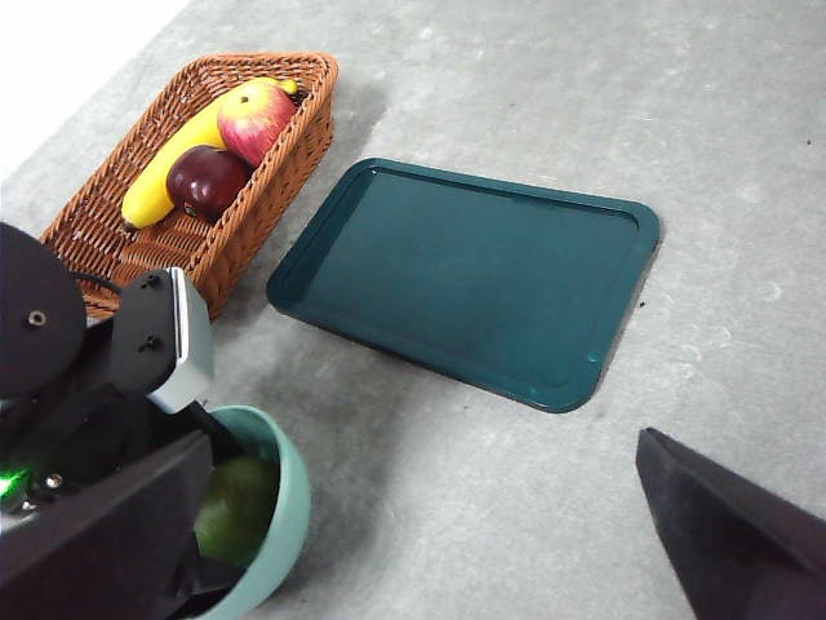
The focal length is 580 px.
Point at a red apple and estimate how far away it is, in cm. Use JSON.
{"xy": [260, 109], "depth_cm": 48.4}
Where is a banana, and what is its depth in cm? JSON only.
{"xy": [147, 203], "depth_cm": 50.1}
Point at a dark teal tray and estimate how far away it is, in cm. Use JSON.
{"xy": [494, 283], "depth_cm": 40.4}
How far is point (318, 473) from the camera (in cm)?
36.9
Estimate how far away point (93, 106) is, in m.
0.736
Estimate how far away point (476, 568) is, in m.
0.311
